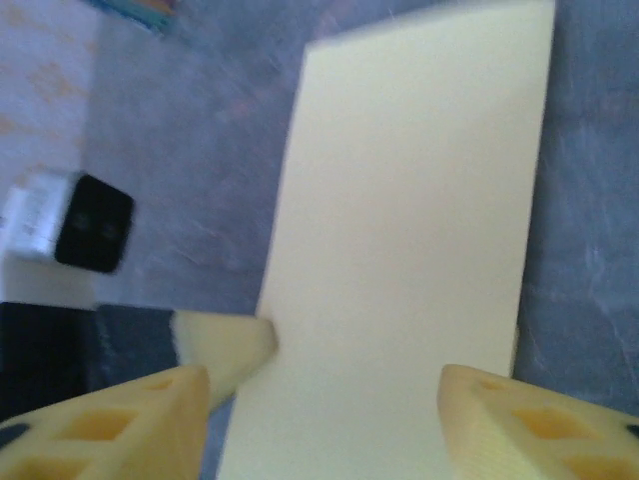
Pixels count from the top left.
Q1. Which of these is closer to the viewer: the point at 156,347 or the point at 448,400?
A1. The point at 448,400.

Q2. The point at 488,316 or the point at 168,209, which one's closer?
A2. The point at 488,316.

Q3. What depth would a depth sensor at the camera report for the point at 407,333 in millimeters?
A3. 146 millimeters.

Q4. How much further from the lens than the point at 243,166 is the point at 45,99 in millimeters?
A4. 288 millimeters.

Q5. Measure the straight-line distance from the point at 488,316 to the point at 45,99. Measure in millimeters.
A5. 636 millimeters.

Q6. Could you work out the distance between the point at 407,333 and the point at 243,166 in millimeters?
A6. 153 millimeters.

